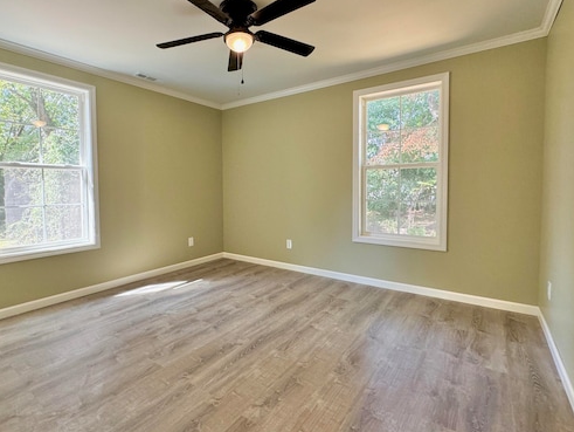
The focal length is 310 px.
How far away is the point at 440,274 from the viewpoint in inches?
137

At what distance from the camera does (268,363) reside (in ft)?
7.11

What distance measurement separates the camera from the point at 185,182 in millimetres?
4401

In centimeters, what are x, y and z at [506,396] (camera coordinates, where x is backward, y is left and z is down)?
(-195, -124, 102)

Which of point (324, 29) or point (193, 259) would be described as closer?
point (324, 29)

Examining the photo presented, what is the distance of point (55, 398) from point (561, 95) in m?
3.84

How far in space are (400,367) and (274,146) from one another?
10.4ft

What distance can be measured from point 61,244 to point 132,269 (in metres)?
0.90

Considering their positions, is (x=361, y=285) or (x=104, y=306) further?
(x=361, y=285)

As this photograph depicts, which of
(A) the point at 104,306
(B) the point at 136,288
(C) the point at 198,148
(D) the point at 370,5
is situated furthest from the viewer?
(C) the point at 198,148

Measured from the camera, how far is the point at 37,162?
9.41 feet

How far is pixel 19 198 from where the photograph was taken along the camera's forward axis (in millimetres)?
2767

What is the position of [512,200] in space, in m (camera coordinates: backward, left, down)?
(-3.09, -2.09, -0.16)

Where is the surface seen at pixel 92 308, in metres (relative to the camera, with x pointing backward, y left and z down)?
(-2.95, 1.97, 0.93)

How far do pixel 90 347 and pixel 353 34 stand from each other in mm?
3399

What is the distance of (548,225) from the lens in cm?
270

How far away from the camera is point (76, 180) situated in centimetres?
321

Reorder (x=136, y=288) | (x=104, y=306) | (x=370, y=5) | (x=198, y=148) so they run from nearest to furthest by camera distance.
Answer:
(x=370, y=5) → (x=104, y=306) → (x=136, y=288) → (x=198, y=148)

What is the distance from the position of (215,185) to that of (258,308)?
98.3 inches

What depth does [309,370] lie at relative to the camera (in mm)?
2109

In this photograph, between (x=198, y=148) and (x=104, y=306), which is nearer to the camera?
(x=104, y=306)

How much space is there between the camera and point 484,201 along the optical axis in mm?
3211

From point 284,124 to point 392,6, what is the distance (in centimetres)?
221
